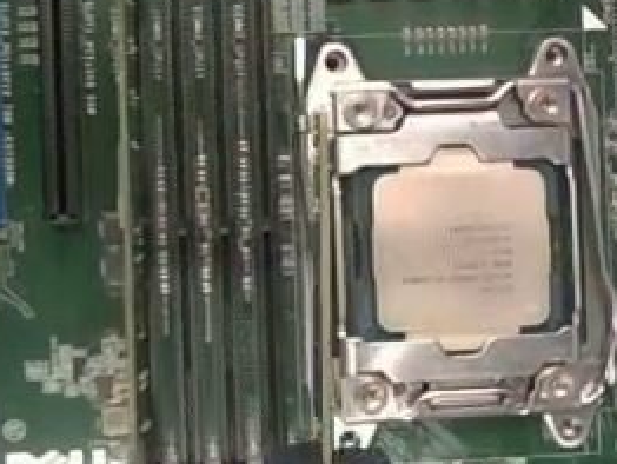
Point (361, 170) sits 22.8 centimeters from the camera.
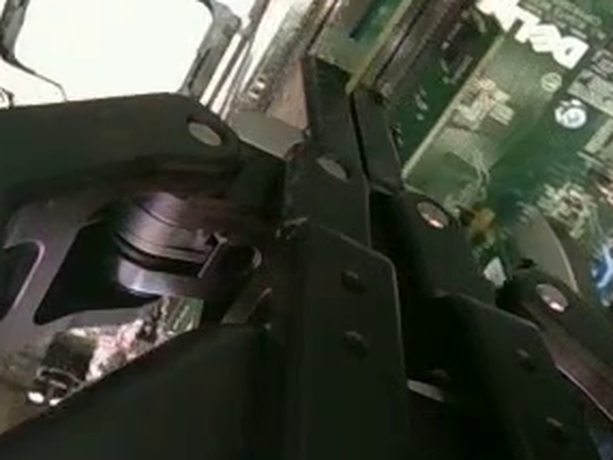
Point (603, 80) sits 22.9 centimeters from the camera.
